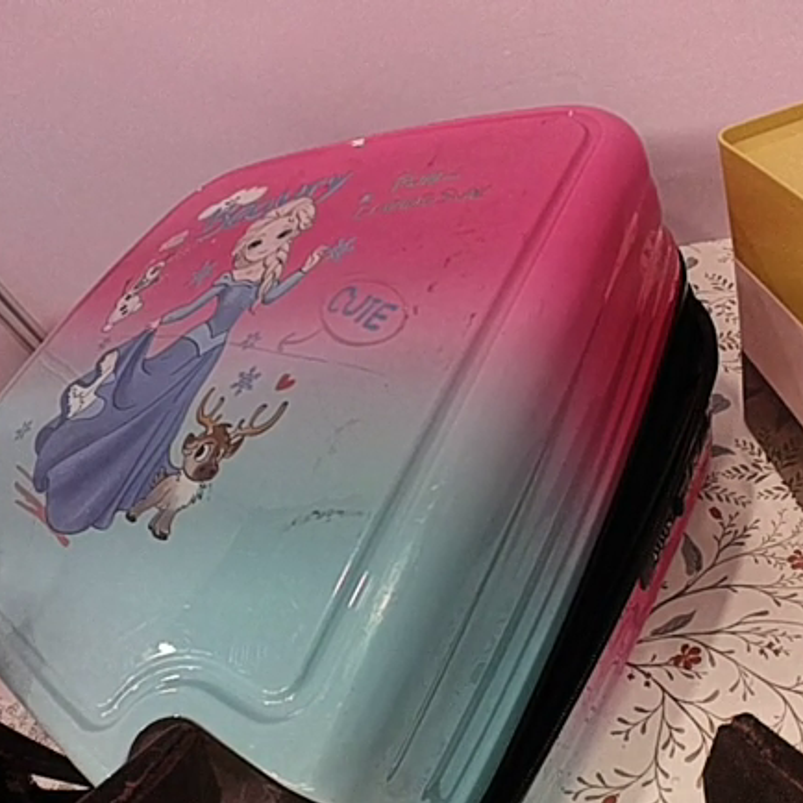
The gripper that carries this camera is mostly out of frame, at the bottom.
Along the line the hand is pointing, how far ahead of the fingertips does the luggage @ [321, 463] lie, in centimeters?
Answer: approx. 12.2 cm
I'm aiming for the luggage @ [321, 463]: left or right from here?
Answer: left
